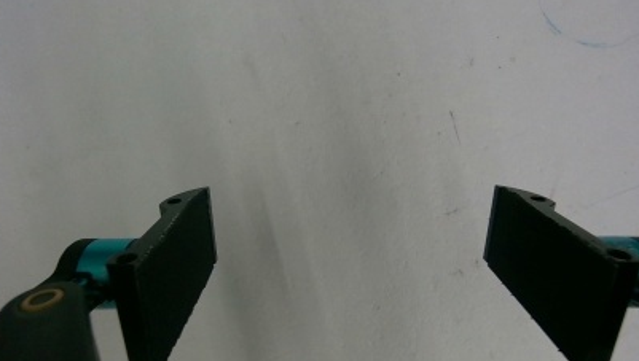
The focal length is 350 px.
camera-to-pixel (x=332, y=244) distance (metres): 0.153
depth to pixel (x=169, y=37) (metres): 0.144
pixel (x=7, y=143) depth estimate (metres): 0.132
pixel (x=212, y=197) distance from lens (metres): 0.145
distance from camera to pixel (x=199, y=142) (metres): 0.145
